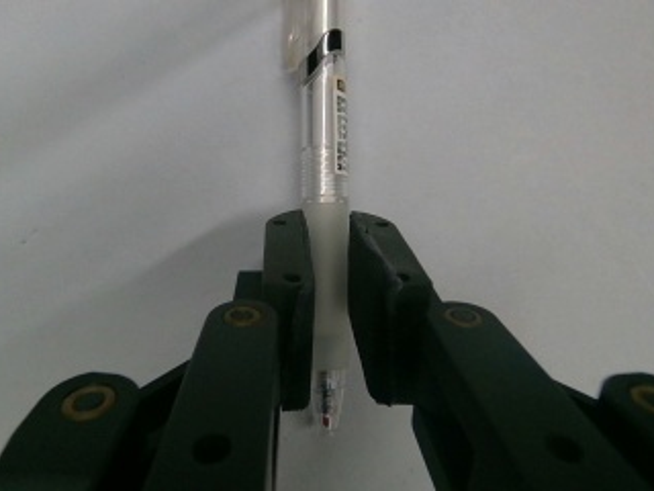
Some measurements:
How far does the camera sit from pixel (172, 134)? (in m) 0.108
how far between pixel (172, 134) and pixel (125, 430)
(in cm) 7.6
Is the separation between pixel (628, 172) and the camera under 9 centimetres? Nope
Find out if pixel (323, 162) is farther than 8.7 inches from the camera Nope
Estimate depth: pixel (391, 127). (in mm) 123
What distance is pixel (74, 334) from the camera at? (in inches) 3.9
